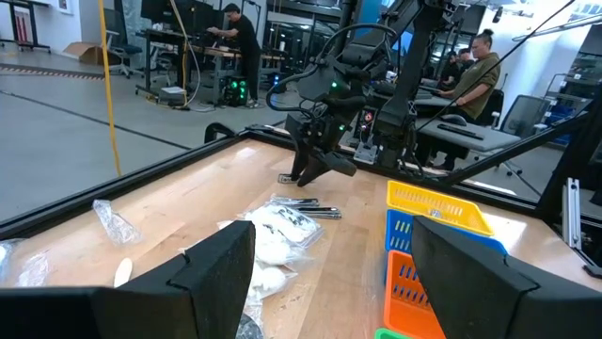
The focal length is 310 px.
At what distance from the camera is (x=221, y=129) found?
78.4cm

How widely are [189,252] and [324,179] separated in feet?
1.99

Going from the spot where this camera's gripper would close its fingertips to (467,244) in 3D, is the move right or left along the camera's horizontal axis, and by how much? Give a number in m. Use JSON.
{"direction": "right", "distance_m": 0.034}

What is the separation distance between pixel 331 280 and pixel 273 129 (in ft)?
1.98

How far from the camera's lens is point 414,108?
708mm

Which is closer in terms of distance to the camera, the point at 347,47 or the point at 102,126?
the point at 347,47

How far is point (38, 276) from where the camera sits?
28.7cm

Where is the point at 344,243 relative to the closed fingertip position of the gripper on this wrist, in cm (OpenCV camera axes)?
(5.1, 8.5, 34.0)

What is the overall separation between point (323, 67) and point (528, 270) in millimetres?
462

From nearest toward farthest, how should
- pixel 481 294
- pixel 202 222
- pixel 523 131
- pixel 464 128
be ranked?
pixel 481 294 < pixel 202 222 < pixel 464 128 < pixel 523 131

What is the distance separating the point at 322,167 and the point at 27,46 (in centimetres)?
559.3

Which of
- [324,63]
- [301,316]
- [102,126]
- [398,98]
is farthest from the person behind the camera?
[102,126]

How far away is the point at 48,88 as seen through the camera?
326.1 cm

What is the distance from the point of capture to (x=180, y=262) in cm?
7.0

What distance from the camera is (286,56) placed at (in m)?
4.12

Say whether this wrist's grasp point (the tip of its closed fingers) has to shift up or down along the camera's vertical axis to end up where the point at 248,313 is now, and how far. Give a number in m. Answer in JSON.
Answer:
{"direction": "down", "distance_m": 0.119}

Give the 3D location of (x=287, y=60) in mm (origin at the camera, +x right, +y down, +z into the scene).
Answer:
(-221, -1533, 4157)

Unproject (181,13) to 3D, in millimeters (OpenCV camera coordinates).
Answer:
(-1299, -1688, 3202)

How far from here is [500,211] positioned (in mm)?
672

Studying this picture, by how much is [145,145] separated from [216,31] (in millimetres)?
1658

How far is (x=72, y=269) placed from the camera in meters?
0.30

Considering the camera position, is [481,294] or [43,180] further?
[43,180]

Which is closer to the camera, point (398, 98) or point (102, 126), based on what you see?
point (398, 98)

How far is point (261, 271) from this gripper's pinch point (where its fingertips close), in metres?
0.27

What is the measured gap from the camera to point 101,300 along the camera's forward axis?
1.45 inches

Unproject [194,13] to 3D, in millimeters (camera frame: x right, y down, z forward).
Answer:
(-1159, -1687, 3202)

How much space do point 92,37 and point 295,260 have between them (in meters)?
5.17
